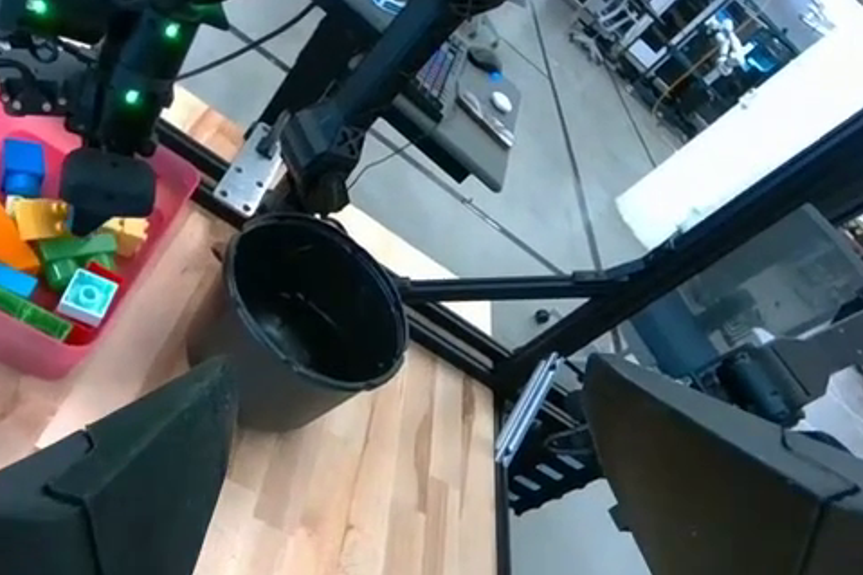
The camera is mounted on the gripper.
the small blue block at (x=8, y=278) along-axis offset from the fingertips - 31.7 cm
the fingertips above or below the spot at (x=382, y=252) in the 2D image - Below
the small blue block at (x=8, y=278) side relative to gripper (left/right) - Left
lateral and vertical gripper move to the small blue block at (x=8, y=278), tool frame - 28.2 cm left / 9.7 cm down
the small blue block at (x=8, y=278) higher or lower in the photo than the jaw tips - Higher
